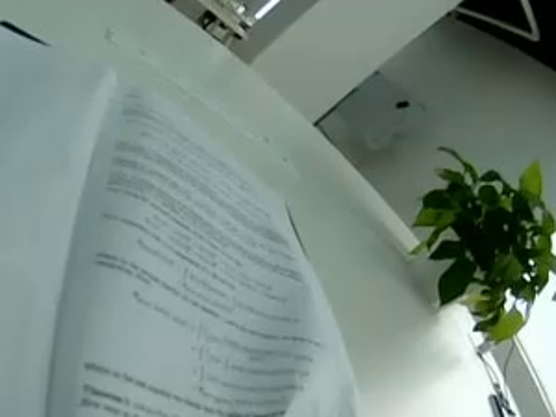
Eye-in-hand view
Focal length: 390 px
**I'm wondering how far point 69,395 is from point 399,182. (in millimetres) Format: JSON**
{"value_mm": 3030}

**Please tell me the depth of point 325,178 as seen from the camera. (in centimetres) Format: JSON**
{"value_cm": 67}

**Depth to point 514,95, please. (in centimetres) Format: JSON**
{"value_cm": 271}

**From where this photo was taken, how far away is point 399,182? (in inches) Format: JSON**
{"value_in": 116}

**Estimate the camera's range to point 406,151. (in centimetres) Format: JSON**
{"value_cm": 304}

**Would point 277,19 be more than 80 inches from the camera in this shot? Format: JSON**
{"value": true}

